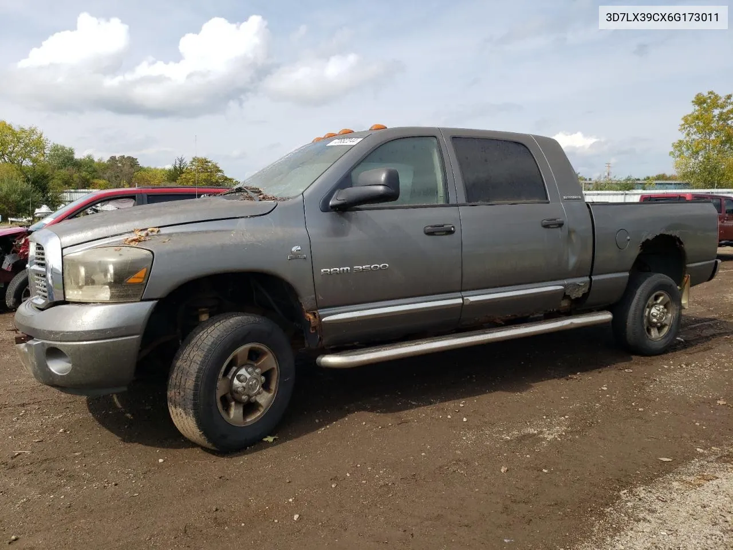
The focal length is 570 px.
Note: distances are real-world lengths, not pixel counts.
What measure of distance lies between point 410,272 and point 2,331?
550cm

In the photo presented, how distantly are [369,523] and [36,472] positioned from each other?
1.96m

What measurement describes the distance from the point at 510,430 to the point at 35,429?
3.18 m

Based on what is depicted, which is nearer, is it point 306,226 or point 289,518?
point 289,518

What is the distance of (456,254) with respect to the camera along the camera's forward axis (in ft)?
13.5

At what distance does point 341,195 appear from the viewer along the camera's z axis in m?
3.70

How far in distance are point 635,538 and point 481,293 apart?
2.06m

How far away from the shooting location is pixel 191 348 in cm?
332

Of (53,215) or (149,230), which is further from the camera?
(53,215)

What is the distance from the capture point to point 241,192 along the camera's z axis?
4.21 meters

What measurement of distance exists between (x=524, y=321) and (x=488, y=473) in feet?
6.92

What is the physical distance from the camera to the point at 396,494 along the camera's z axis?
295cm

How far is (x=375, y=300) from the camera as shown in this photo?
3.86 metres

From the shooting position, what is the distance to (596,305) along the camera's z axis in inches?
201

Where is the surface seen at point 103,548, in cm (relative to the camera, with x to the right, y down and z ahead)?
(-117, 121, 251)

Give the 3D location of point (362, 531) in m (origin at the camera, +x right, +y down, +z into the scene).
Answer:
(-0.02, 1.19, 2.63)

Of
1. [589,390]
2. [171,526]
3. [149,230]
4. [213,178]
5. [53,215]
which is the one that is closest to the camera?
[171,526]

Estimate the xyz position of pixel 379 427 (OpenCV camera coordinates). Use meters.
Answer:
(0.09, 1.03, 3.80)

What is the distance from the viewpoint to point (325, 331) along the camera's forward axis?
3.74 metres

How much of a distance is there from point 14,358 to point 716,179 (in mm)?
37228

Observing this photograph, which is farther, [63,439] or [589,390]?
[589,390]

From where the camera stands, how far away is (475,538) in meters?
2.57

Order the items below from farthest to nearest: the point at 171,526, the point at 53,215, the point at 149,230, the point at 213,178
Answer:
the point at 213,178
the point at 53,215
the point at 149,230
the point at 171,526
